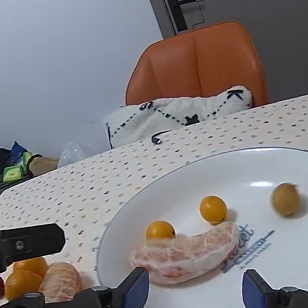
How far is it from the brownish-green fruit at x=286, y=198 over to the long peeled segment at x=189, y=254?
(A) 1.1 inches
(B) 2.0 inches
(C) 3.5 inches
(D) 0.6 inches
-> C
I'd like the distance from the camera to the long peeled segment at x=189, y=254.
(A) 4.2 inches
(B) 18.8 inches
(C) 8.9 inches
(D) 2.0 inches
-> C
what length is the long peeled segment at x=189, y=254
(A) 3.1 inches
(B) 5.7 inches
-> A
